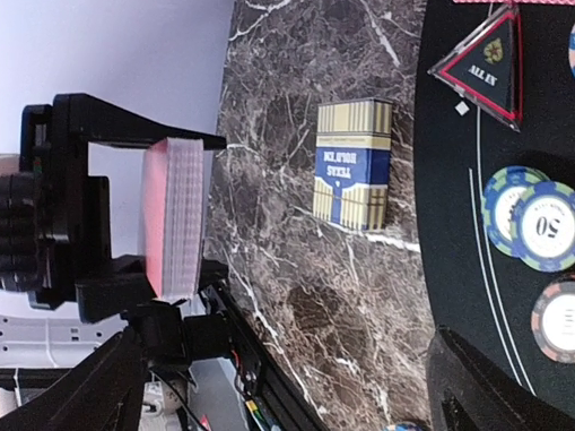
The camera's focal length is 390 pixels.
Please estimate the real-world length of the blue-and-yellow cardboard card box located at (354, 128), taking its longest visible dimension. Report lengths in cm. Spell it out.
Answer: Nine centimetres.
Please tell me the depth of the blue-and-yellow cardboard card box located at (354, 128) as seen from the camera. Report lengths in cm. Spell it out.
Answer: Twenty-seven centimetres.
